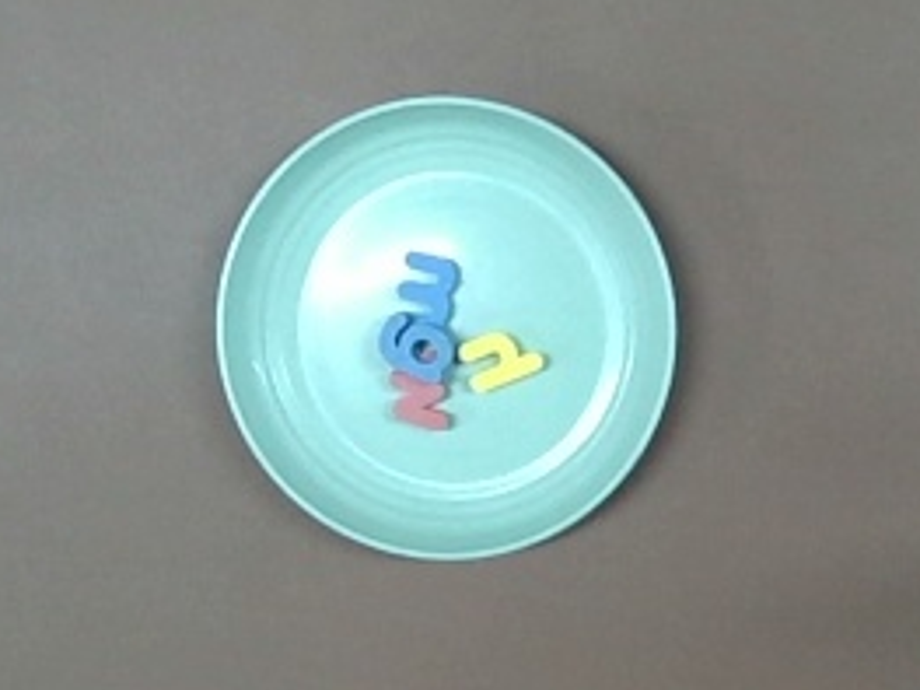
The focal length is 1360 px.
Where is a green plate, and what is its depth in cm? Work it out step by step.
Location: (550, 271)
Edge pixels: (446, 99), (446, 558)
Apparent size = 558 - 99 = 459 px
Real size ≈ 19.8 cm
Depth = focal length · real size / apparent size = 1360 · 19.8 / 459 = 58.7 cm
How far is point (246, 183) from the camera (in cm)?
60.5
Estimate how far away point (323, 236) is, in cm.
60.1
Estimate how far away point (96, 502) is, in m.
0.623
